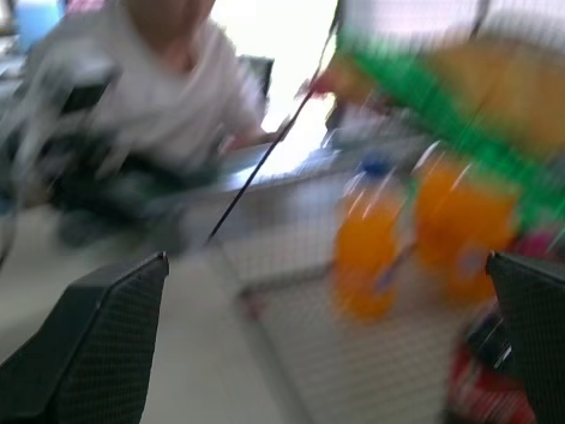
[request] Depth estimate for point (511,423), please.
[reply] approx. 301 mm
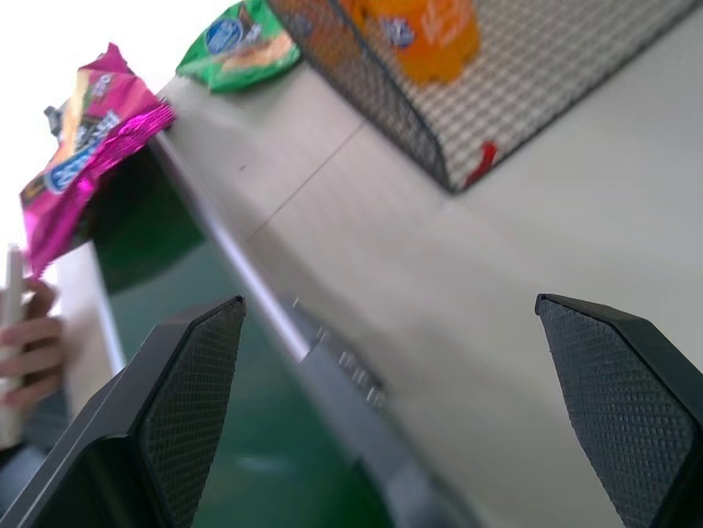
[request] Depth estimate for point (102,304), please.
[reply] approx. 277 mm
